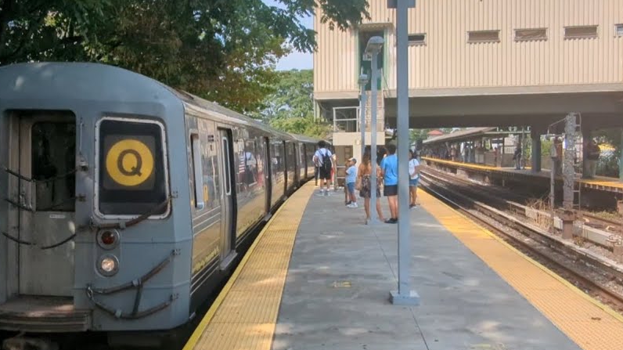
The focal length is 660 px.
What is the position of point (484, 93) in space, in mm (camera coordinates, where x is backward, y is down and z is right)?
(-24634, -2950, 6225)

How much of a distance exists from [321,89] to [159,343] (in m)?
21.2

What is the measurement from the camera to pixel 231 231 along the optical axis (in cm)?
902

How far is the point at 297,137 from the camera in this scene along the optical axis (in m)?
29.1

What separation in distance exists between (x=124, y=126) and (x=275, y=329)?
235 centimetres

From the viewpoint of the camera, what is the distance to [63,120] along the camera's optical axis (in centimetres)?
591

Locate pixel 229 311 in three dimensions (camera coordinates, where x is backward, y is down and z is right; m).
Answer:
(-6.82, 1.41, -0.85)

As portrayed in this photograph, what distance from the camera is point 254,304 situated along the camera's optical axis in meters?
7.14

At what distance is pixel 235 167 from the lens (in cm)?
949

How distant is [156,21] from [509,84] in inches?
650

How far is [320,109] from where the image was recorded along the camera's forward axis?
104 feet

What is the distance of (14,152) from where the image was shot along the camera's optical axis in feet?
18.7

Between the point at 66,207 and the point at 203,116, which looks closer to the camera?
the point at 66,207

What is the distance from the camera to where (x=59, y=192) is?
5.93 metres

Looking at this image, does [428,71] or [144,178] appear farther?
[428,71]

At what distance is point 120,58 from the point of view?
12.5 metres

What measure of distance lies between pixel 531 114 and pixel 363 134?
436 inches

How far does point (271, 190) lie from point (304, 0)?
6819 millimetres

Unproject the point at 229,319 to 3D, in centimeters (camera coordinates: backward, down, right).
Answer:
(-651, 143, -81)

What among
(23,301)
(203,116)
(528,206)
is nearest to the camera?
(23,301)

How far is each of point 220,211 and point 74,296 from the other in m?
2.73

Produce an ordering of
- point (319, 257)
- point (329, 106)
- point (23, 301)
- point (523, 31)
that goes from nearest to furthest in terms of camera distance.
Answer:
point (23, 301) < point (319, 257) < point (523, 31) < point (329, 106)

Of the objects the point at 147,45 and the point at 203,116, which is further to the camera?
the point at 147,45
